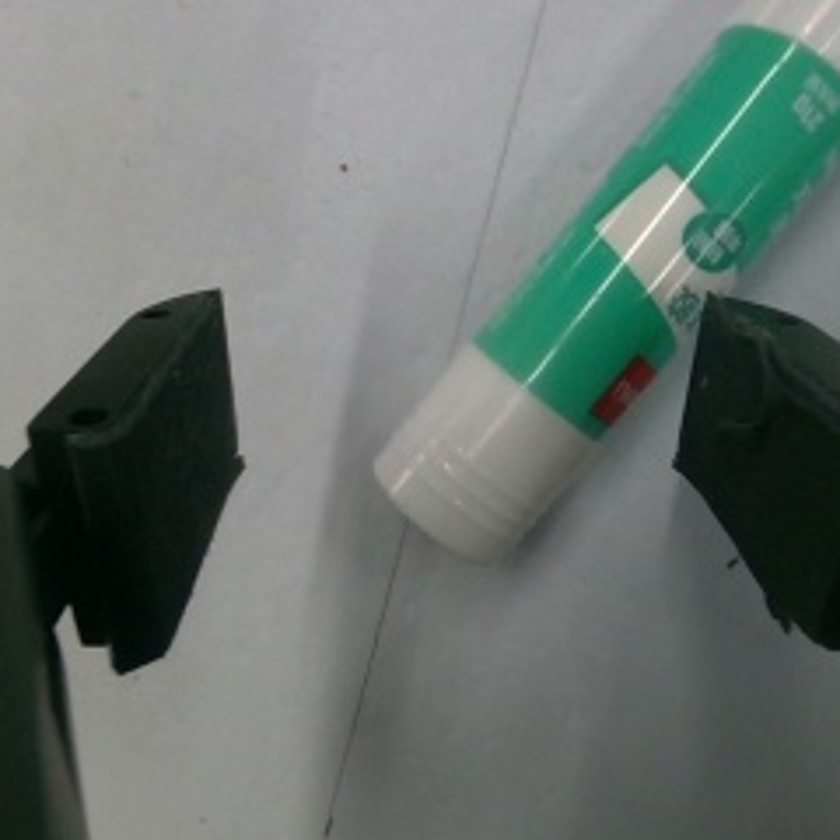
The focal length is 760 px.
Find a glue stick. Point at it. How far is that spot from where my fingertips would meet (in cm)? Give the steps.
Where the fingertips would meet: at (443, 387), depth ≈ 10.8 cm
Glue stick: at (810, 68), depth ≈ 9.6 cm
Forward = object depth - fingertip depth = 9.6 - 10.8 = -1.2 cm
Right of the fingertips ≈ 4.6 cm
Down from the fingertips ≈ -4.0 cm
Total distance = sqrt(forward^2 + right^2 + down^2) = sqrt((-1.2)^2 + 4.6^2 + (-4.0)^2) = 6.2 cm
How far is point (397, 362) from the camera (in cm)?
13.4
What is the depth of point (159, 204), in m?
0.14
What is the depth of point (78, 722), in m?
0.15
